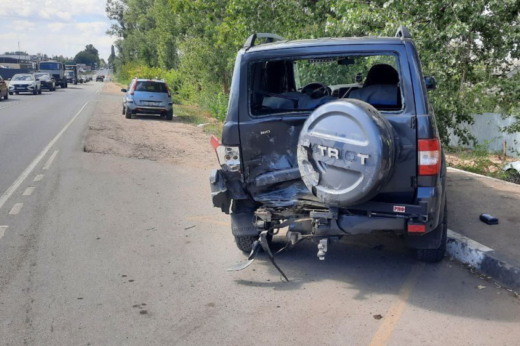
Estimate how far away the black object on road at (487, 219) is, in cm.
626.2
